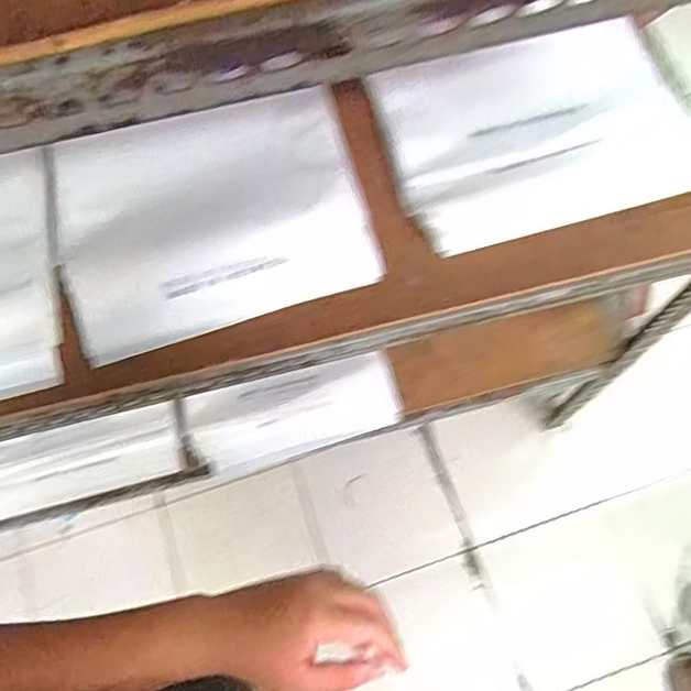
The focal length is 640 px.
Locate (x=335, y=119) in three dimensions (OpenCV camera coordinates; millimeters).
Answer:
(-12, -260, 738)

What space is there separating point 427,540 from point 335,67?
120.3 cm

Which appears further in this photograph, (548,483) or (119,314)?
(548,483)

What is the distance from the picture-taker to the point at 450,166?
697mm

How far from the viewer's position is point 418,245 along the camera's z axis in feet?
2.217

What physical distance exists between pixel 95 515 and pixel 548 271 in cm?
111.4

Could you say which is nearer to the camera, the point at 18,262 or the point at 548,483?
the point at 18,262

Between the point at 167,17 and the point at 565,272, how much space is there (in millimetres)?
514

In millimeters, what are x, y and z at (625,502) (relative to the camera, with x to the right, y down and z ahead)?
(606, 339, 1388)

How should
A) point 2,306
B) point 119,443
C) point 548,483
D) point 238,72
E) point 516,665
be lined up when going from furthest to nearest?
point 548,483 > point 516,665 > point 119,443 > point 2,306 > point 238,72

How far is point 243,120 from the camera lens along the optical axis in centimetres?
71.3

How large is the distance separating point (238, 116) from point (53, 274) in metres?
0.263

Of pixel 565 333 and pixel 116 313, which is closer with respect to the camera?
pixel 116 313

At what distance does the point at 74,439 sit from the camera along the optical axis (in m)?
0.994

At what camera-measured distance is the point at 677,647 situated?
1.275m

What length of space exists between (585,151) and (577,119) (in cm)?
4.2

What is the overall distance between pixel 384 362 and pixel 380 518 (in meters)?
0.512

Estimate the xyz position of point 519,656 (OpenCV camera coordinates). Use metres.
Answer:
(0.346, 0.617, 1.274)

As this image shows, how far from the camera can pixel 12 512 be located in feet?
3.169

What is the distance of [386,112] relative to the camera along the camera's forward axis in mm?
714

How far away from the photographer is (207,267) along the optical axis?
65.6cm

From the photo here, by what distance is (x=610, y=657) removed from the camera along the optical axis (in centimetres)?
127.1

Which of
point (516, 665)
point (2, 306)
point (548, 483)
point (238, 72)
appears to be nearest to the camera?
point (238, 72)
